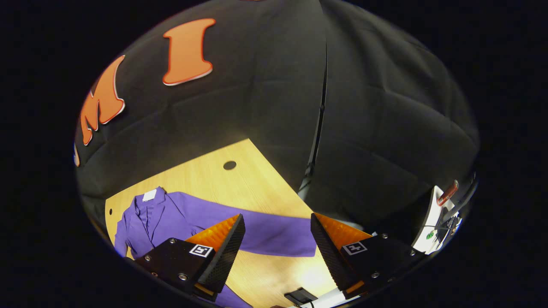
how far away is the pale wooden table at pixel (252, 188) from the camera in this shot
423 mm.
